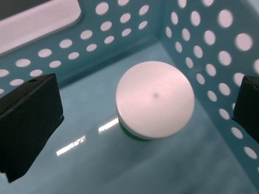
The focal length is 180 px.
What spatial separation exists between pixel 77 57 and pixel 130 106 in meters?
0.072

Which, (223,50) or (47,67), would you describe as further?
(47,67)

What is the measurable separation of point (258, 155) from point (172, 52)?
9.6cm

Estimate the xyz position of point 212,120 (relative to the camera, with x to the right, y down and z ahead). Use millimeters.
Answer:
(66, 19, 137)

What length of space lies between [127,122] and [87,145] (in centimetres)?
6.4

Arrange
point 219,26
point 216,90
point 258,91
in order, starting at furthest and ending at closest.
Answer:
point 216,90, point 219,26, point 258,91

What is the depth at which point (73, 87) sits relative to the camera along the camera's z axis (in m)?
0.148

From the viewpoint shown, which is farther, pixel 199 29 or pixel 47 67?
pixel 47 67

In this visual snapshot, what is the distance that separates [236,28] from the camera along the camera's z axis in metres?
0.083

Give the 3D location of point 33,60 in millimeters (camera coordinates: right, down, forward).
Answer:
(-63, -24, 117)

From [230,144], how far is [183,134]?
36 mm

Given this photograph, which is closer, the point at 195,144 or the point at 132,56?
the point at 195,144

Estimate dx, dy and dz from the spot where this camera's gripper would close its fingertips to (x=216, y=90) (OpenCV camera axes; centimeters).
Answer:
(5.0, 0.0, 0.9)

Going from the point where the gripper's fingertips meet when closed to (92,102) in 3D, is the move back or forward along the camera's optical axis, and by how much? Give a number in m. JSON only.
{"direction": "forward", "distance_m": 0.036}

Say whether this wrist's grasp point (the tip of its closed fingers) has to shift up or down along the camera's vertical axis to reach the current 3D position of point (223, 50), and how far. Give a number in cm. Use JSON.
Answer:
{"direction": "up", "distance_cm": 2.1}

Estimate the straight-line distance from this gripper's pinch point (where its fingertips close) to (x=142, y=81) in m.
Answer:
0.017

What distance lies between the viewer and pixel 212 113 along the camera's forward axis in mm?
133

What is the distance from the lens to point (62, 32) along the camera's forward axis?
0.109 metres

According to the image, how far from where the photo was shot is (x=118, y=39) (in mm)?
142

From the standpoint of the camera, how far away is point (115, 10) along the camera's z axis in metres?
0.113

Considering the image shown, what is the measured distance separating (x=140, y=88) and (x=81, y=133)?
0.235 feet

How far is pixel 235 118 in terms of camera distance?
0.274 feet

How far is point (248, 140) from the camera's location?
0.357 ft

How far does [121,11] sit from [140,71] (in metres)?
0.051

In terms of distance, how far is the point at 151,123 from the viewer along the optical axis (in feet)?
0.278

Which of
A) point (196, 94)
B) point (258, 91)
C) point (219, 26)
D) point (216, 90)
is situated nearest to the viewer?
point (258, 91)

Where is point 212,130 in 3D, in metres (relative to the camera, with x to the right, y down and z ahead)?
(0.066, 0.027, 0.137)
